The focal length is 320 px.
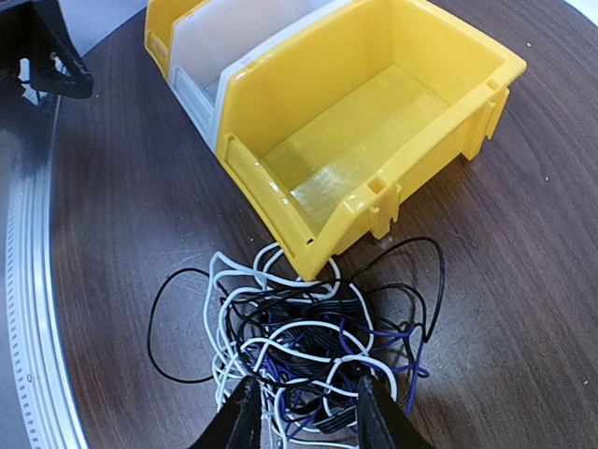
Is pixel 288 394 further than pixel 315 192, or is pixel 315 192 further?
pixel 315 192

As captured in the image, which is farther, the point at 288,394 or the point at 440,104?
the point at 440,104

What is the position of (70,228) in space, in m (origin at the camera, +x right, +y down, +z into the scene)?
(-0.264, 0.007, 0.293)

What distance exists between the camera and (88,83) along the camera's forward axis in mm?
141

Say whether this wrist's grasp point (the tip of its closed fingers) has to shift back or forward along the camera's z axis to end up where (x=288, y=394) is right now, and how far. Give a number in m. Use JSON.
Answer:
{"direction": "forward", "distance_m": 0.055}

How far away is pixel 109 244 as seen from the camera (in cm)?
26.7

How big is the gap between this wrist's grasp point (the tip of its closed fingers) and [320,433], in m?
0.114

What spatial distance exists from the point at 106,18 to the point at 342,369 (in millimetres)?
678

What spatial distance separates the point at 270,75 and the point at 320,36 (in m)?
0.043

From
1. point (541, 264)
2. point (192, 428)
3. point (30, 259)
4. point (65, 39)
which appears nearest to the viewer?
point (65, 39)

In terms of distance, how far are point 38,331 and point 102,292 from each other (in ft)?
0.434

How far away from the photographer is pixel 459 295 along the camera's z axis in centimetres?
18.1

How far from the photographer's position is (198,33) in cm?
24.3

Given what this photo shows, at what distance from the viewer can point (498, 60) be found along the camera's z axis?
14.3cm

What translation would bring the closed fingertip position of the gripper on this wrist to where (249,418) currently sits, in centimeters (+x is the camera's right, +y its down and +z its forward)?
(-1.7, 0.1, -1.4)

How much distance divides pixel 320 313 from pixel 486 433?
0.137 metres

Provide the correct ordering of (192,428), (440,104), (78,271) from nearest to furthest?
1. (192,428)
2. (440,104)
3. (78,271)

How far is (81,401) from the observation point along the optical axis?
0.724 ft

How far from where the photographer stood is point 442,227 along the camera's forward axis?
19.8 cm

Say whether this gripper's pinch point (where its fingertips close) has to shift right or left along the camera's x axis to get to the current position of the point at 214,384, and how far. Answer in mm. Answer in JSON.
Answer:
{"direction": "left", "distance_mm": 65}

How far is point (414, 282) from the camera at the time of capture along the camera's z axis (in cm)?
19.1

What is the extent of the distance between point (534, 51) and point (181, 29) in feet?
1.099

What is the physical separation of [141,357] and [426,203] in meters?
0.250

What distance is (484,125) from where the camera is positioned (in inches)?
6.45

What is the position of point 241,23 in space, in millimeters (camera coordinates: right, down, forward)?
(-60, -191, 261)

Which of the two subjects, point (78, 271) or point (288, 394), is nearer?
point (288, 394)

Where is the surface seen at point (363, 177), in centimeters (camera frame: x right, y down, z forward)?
(4.2, -3.2, 22.0)
